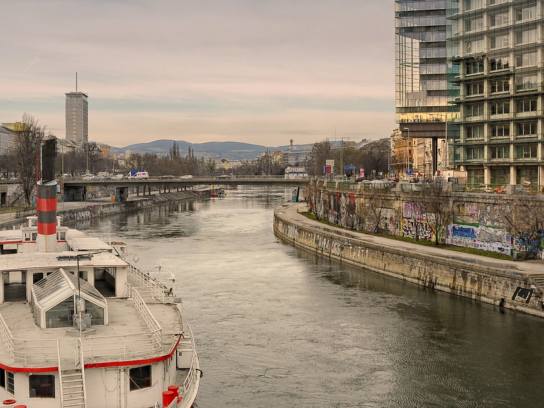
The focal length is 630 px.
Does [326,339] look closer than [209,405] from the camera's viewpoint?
No

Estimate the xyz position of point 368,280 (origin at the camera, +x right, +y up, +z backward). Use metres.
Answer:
(8.27, -6.48, -54.07)

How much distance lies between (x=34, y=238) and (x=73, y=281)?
13.6 meters

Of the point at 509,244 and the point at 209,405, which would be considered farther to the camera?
the point at 509,244

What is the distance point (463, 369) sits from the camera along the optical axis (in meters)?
30.7

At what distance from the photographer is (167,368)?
70.6ft

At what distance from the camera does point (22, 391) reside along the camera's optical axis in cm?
1940

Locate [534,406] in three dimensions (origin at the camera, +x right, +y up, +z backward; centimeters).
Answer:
(1079, -830, -2609)

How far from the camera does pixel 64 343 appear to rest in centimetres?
2036

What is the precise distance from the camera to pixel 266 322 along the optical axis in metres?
38.8

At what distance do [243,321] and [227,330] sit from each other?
2.30 m

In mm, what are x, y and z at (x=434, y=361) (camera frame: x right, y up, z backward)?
(8154, -7889, -31913)

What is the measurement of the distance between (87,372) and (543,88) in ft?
211

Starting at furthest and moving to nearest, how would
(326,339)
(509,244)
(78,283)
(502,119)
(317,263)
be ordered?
(502,119) → (317,263) → (509,244) → (326,339) → (78,283)

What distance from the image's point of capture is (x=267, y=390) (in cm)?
2787

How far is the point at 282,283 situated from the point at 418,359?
20.9 meters

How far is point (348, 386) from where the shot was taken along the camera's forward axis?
2863 centimetres

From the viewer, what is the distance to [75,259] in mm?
25625

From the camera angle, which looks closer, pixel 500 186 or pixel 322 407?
pixel 322 407

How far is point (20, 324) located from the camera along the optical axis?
22.6 meters

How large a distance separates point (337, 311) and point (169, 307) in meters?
17.2

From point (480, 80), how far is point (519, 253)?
3452cm

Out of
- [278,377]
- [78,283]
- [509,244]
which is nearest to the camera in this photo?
[78,283]
